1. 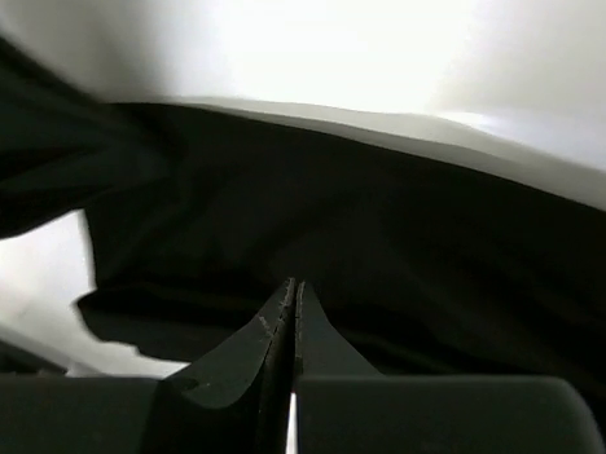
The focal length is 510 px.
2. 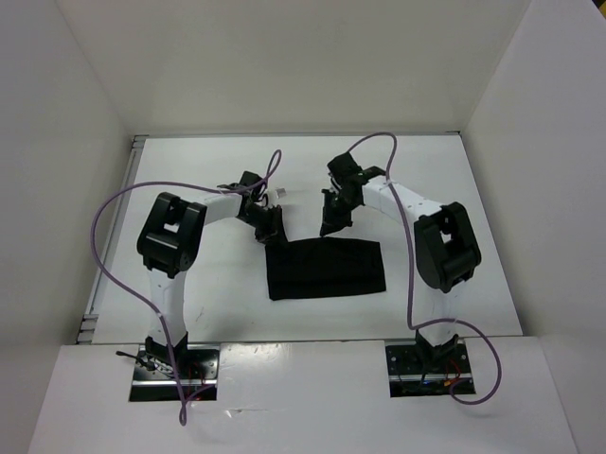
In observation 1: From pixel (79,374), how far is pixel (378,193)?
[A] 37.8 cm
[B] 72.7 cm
[A] 37.8 cm
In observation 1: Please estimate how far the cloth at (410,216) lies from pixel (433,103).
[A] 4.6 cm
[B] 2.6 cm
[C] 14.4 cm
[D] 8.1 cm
[A] 4.6 cm
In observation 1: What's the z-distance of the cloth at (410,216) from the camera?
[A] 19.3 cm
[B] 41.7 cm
[A] 19.3 cm
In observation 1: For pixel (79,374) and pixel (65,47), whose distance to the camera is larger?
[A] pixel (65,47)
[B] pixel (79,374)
[B] pixel (79,374)
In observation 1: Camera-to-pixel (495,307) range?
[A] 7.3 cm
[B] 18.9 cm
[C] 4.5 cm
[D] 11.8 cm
[B] 18.9 cm
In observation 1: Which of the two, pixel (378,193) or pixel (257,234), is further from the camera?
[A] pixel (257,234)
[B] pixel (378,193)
[A] pixel (257,234)
